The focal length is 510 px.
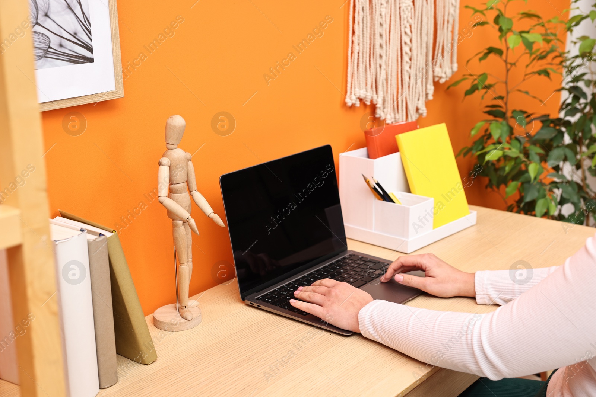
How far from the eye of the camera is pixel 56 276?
694mm

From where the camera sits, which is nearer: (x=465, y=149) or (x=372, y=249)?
(x=372, y=249)

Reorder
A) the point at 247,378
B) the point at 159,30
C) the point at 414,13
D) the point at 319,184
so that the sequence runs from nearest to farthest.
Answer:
the point at 247,378, the point at 159,30, the point at 319,184, the point at 414,13

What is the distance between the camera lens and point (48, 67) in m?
0.82

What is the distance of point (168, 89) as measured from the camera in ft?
3.38

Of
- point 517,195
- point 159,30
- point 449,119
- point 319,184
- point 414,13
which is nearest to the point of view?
point 159,30

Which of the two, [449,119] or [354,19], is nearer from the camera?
[354,19]

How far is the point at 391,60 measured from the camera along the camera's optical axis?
1.55 meters

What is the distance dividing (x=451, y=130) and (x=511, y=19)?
0.44 m

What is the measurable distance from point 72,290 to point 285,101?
2.44 feet

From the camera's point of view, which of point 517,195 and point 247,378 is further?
point 517,195

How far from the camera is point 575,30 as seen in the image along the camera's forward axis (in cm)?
253

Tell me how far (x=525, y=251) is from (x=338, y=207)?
49cm

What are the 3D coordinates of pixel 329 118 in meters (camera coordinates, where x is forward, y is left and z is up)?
(1.45, -0.09, 0.23)

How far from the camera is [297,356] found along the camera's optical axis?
2.87 feet

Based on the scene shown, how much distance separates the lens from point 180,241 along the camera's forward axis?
0.93 metres

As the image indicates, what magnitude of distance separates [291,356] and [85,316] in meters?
0.34

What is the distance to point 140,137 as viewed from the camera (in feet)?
3.27

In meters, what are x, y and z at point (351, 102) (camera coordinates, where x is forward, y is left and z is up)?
(1.47, -0.15, 0.28)

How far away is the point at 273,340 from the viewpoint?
924 mm

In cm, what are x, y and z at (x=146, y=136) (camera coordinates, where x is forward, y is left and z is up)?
(101, 30, 12)

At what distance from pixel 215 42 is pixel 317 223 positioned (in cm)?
48

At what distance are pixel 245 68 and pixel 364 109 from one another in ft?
1.64
